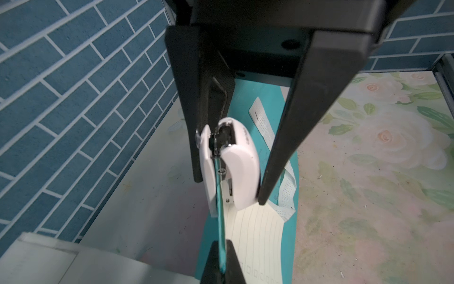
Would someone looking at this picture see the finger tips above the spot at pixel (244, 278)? Yes.
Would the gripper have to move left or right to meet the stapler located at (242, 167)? The answer is right.
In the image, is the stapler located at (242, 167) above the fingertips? Yes.
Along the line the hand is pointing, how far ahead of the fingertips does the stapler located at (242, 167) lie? 13 millimetres or so.
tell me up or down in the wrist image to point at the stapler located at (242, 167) Needs to go up.
